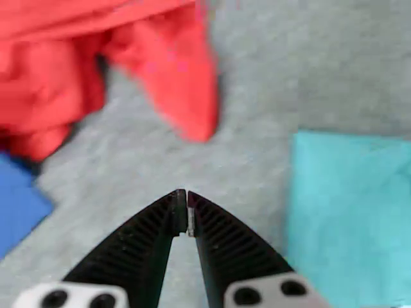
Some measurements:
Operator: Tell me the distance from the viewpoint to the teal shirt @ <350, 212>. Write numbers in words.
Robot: Twenty-one centimetres
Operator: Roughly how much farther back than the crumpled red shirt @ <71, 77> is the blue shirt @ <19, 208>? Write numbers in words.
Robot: Four centimetres
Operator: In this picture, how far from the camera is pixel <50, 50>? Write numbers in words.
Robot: Nineteen centimetres
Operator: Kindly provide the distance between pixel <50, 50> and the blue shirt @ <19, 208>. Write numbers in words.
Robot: Thirteen centimetres
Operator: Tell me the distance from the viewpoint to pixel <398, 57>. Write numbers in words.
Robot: Twenty-one centimetres
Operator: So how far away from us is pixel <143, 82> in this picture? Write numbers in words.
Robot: Twenty-one centimetres
